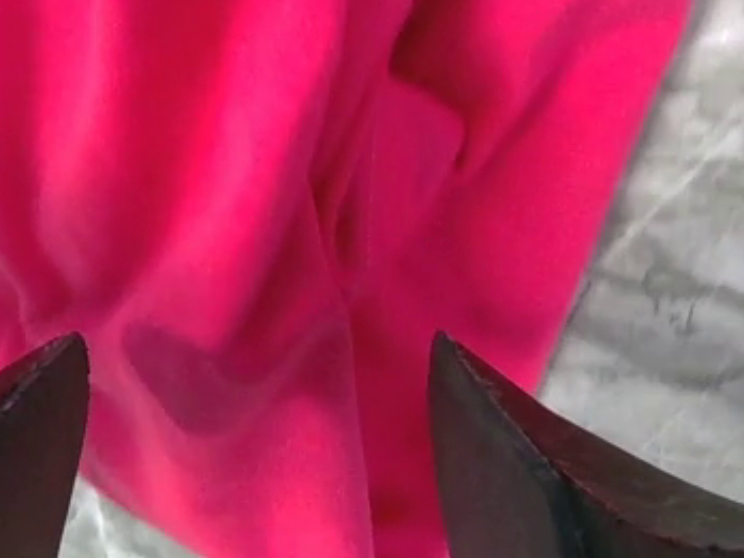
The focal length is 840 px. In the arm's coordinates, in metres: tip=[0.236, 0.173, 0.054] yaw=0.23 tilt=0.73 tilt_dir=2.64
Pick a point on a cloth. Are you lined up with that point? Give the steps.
Cloth: pixel (240, 60)
Spot straight below the gripper: (255, 353)
Gap right in the picture ≈ 0.001 m
Gap up in the picture ≈ 0.052 m
Picture right, in the arm's axes = (cos(yaw), sin(yaw)) = (cos(0.23), sin(0.23)) = (0.974, 0.228)
Picture up, in the arm's axes = (-sin(yaw), cos(yaw)) = (-0.228, 0.974)
Move = gap right × picture right + gap up × picture up = 0.001 × (0.974, 0.228) + 0.052 × (-0.228, 0.974) = (-0.011, 0.051) m
New position = tip + move = (0.236, 0.173) + (-0.011, 0.051) = (0.225, 0.224) m
Distance to move = √((-0.011)² + 0.051²) = 0.052 m
Lined up (within 0.02 m)? 0.052 ≥ 0.02, so no
